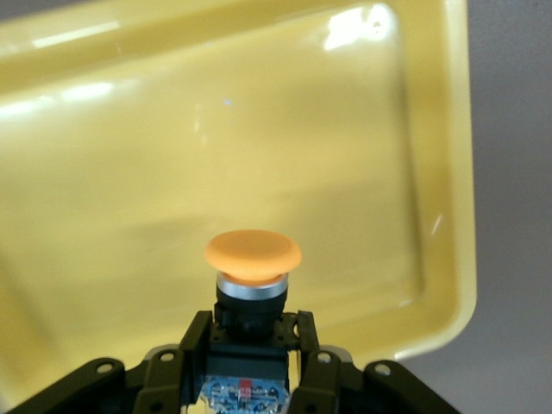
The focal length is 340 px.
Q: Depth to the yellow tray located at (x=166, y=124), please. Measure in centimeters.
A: 20.2 centimeters.
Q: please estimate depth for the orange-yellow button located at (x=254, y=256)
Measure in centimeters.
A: 12.5 centimeters.
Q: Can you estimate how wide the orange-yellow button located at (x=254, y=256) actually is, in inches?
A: 1.4 inches.
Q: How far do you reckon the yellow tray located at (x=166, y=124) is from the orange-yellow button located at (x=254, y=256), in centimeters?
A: 11.9 centimeters.
